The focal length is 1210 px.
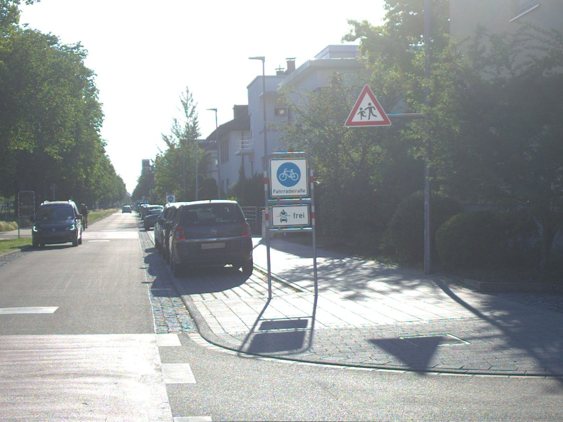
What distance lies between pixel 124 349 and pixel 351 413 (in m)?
4.90

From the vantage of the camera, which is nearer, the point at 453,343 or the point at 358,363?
the point at 358,363

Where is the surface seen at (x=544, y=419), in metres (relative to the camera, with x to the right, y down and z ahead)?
(1.83, 1.44, 8.37)

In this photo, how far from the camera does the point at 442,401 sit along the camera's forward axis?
30.4 ft

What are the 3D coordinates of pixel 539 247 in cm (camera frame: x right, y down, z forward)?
(498, 69, 2319)

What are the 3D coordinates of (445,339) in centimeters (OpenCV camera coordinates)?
(175, 136, 1289)

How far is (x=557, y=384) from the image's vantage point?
33.4ft

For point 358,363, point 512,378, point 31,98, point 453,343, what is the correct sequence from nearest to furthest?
point 512,378
point 358,363
point 453,343
point 31,98

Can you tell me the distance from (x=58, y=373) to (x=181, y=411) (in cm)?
253

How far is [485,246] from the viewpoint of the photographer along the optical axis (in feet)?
70.5

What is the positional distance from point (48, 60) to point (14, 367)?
151 ft

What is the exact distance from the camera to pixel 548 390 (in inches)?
387

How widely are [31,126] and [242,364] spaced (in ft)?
146

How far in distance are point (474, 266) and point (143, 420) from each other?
14.1 m

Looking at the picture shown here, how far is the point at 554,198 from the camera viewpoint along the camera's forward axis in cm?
1909

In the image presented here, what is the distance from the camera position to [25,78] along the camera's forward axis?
54.6 meters

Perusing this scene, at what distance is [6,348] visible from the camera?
1318cm

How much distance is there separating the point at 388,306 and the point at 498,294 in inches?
87.1

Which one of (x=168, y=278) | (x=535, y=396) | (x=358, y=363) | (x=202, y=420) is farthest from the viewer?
(x=168, y=278)

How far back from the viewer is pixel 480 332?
13.3 meters

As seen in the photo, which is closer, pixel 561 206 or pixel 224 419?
pixel 224 419

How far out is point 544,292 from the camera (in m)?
18.6

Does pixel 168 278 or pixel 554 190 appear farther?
pixel 168 278
